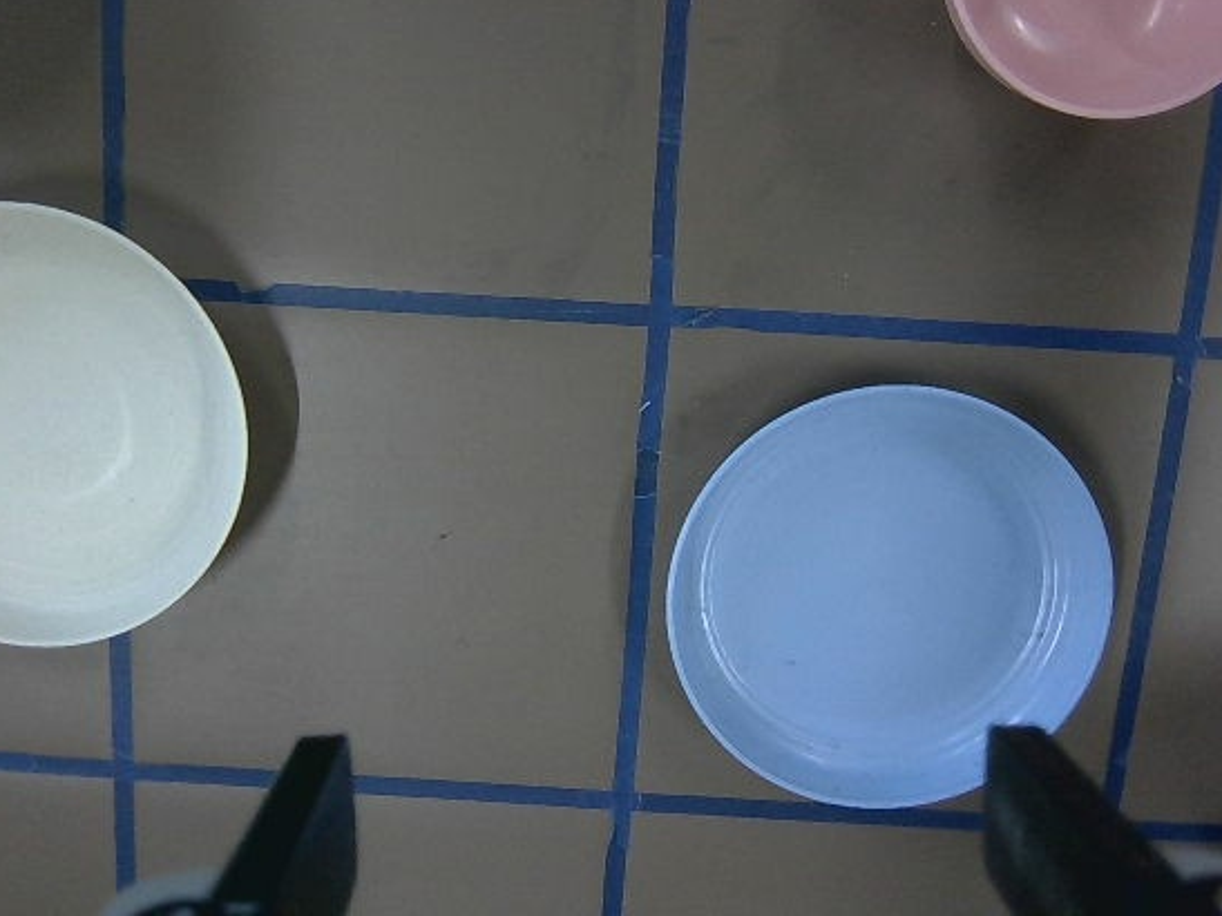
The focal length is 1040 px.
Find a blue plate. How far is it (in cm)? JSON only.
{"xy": [890, 570], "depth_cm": 48.8}
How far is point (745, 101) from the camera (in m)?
0.454
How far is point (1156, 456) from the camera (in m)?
0.479
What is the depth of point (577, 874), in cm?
52.0
